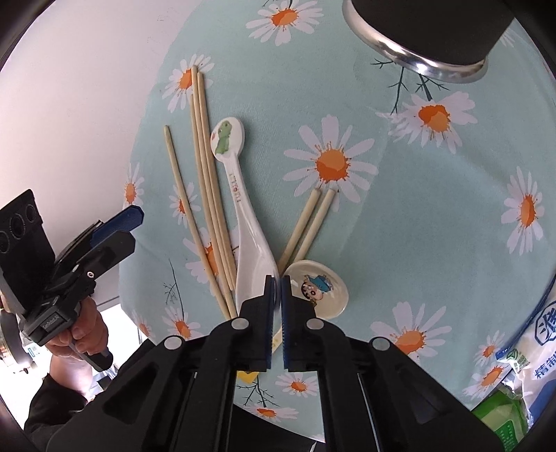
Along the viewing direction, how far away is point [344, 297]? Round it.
0.11m.
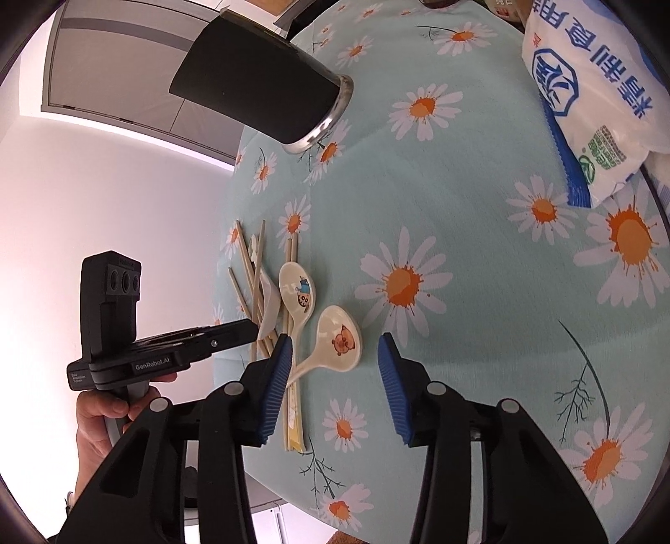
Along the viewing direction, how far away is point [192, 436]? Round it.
0.06m.
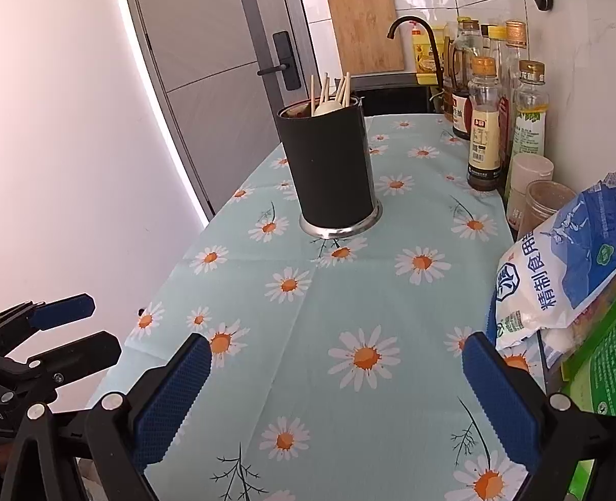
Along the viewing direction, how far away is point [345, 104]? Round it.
0.37m.
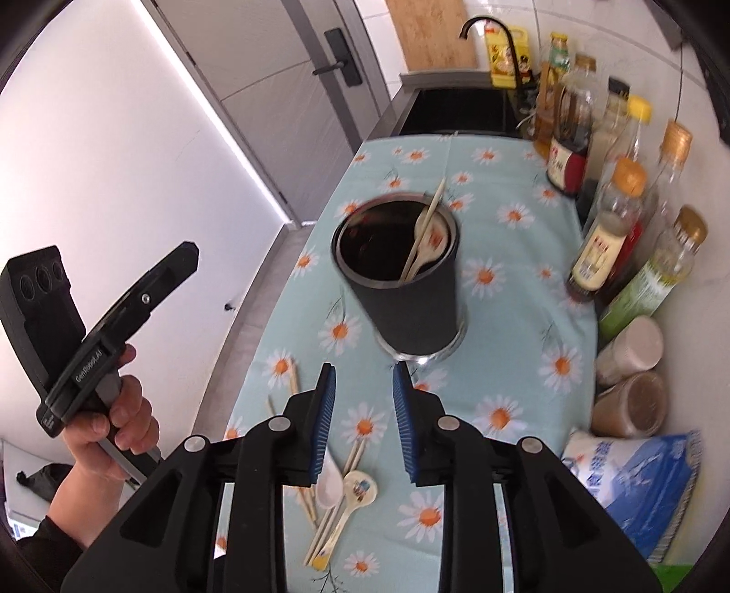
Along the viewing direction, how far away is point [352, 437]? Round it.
0.30m.
